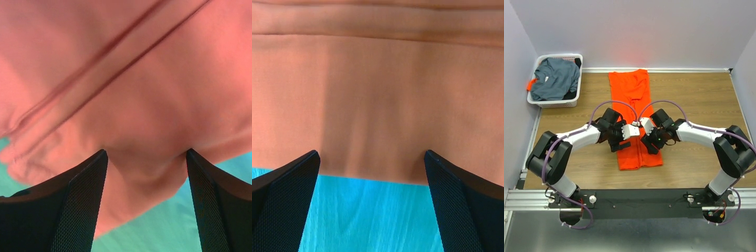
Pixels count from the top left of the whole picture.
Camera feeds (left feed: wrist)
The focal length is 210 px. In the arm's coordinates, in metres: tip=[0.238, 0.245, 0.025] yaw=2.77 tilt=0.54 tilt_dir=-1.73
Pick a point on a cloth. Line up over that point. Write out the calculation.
Cloth: pixel (141, 78)
Spot straight below the gripper: (146, 154)
Offset right in the picture ≈ -0.001 m
Offset up in the picture ≈ 0.053 m
Picture right, in the arm's axes = (cos(yaw), sin(yaw)) = (cos(2.77), sin(2.77)) = (-0.932, 0.363)
Picture up, in the arm's axes = (-sin(yaw), cos(yaw)) = (-0.363, -0.932)
Move = offset right × picture right + offset up × picture up = -0.001 × (-0.932, 0.363) + 0.053 × (-0.363, -0.932) = (-0.018, -0.050) m
New position = tip + move = (0.238, 0.245) + (-0.018, -0.050) = (0.220, 0.195) m
Length of the move = √((-0.018)² + (-0.050)²) = 0.053 m
Already lined up (within 0.02 m)? 0.053 ≥ 0.02, so no
